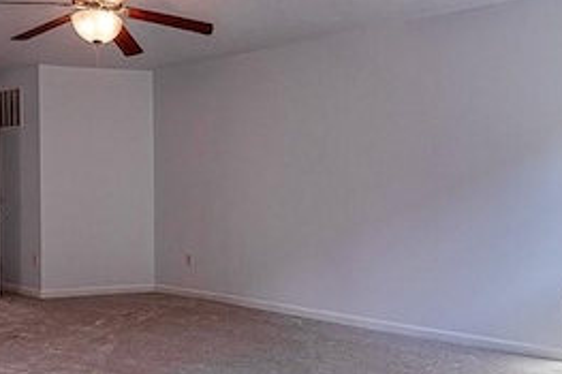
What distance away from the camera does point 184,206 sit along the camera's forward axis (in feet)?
19.4

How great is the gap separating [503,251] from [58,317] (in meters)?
3.62

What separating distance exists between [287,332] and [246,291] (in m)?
1.01

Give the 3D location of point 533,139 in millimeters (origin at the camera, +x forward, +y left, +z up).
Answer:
(4289, -1690, 321)

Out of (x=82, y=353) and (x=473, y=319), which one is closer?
(x=82, y=353)

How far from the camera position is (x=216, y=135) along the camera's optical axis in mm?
5669

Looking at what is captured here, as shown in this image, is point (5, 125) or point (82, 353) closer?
point (82, 353)

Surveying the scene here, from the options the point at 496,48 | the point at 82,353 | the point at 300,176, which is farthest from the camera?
the point at 300,176

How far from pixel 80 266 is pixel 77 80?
1984 mm

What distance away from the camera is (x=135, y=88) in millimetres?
5976

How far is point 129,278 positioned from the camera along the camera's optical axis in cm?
597

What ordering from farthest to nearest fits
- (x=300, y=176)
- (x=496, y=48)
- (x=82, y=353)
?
(x=300, y=176) > (x=496, y=48) > (x=82, y=353)

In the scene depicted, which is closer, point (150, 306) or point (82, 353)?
point (82, 353)

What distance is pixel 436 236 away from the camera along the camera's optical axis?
4.61m

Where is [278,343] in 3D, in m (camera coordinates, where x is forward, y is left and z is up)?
(4.28, 0.05, -1.18)

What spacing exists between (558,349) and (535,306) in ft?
1.00

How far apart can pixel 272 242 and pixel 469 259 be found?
1708mm

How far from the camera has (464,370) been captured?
12.7ft

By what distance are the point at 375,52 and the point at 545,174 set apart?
5.15 ft

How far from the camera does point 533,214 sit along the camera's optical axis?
4.28m

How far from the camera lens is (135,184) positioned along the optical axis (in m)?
6.03

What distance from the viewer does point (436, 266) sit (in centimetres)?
460

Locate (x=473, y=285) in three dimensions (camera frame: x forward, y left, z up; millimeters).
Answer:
(4477, -1370, -737)
